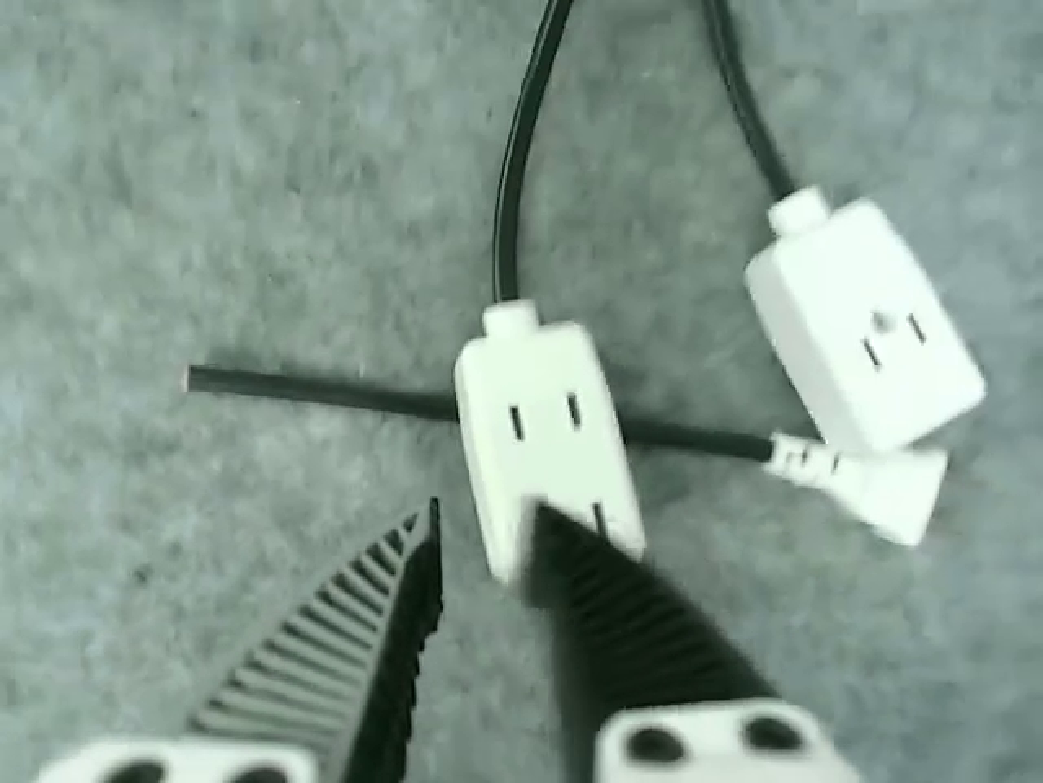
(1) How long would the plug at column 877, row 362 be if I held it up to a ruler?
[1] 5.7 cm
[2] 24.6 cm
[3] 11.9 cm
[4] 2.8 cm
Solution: 1
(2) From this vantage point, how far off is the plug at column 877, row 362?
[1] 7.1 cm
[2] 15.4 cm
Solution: 2
